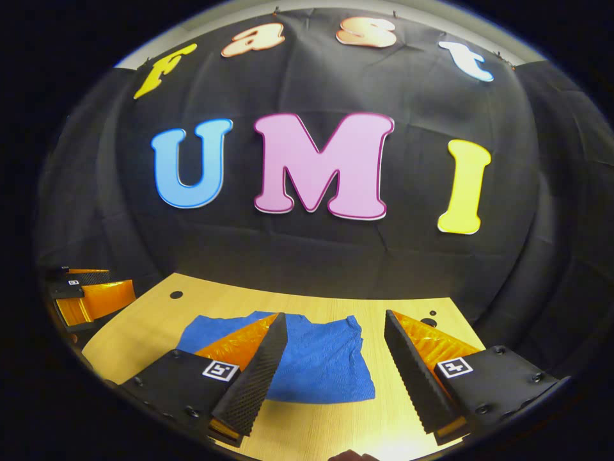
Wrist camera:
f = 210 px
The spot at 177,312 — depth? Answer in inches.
It's 13 inches away.
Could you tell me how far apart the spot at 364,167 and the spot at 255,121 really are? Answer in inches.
Close to 8 inches.
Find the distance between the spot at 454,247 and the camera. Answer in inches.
13 inches or so.
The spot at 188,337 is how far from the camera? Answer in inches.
10 inches or so.
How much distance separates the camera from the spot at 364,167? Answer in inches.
Estimated at 12 inches.
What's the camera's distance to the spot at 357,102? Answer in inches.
About 11 inches.
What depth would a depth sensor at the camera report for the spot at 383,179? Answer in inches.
That's 12 inches.
